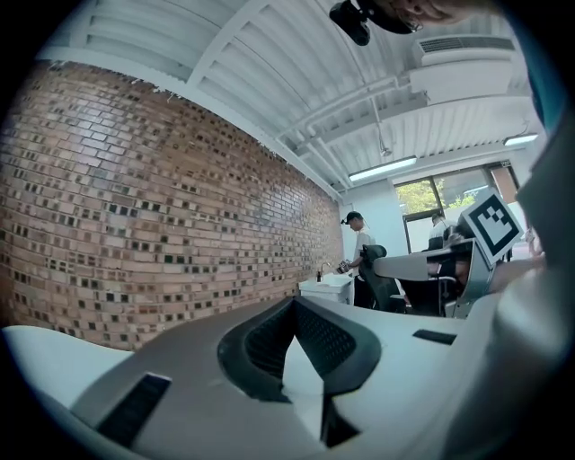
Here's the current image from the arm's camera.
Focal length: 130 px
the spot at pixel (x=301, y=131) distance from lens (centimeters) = 168.6
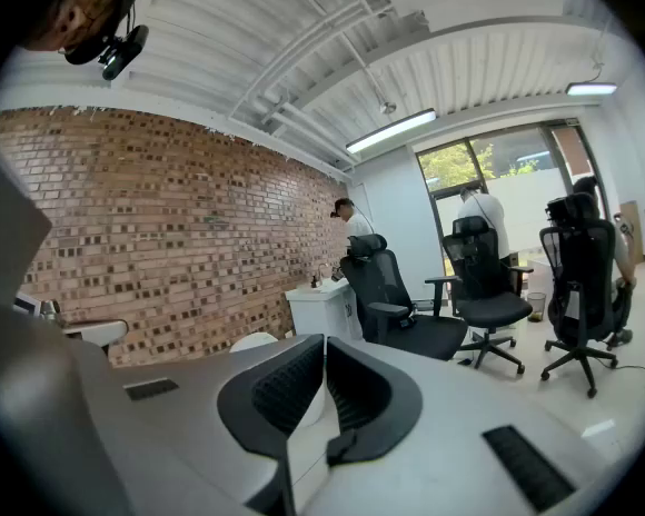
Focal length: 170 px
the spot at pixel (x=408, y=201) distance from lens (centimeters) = 241.9
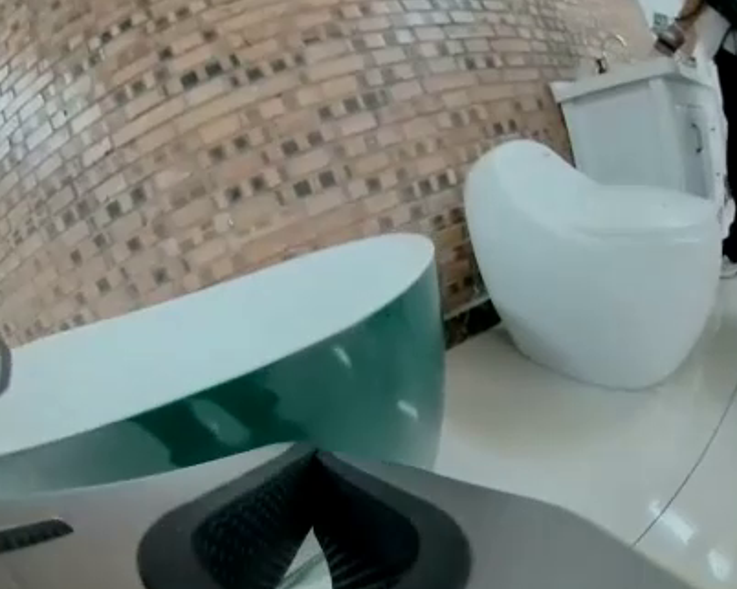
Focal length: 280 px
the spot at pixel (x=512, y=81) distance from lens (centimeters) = 88.6
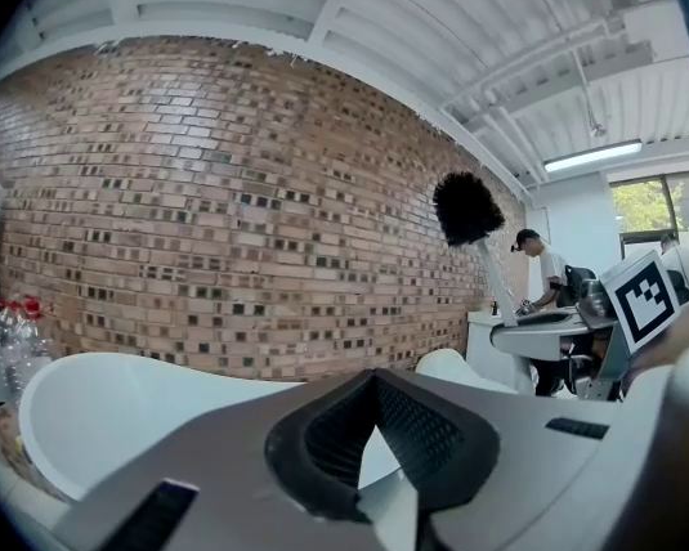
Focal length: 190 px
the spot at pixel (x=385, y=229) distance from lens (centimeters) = 112.6
